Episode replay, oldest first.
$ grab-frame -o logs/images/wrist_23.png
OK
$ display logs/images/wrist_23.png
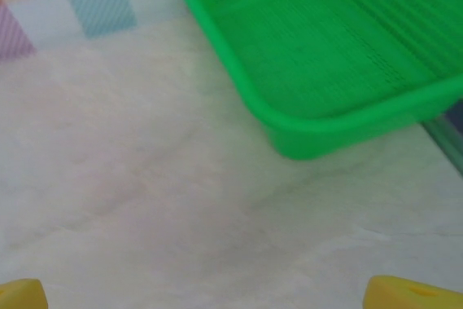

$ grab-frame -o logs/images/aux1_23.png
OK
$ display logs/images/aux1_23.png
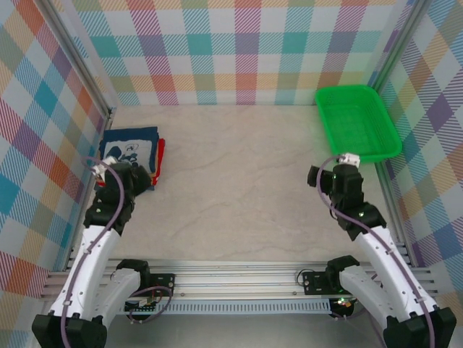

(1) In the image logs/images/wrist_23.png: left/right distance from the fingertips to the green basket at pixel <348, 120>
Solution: 4.5 in to the right
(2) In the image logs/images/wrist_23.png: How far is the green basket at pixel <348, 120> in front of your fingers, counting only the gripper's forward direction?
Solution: 6.9 in
